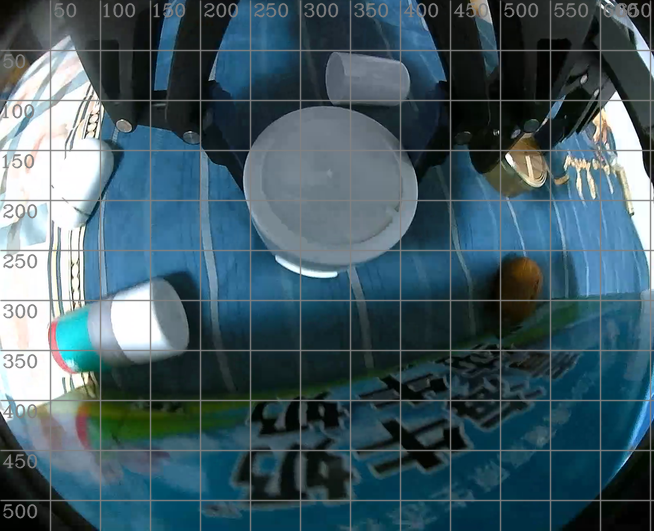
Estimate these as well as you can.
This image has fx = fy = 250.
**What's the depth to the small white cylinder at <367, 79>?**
11.3 cm

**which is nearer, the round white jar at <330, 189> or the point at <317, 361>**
the round white jar at <330, 189>

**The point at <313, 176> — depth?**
8.7 cm

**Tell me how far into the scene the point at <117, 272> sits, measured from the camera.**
9.7 cm

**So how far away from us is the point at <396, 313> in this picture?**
11.6 cm

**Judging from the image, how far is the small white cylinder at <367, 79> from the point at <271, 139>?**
7.1 cm

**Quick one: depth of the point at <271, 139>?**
8.7 cm

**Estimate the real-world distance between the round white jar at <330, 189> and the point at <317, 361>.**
7.5 cm

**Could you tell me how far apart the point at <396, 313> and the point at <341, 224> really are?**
5.8 cm

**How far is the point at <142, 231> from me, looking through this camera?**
10.1 cm

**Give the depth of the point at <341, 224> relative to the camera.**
8.4 cm

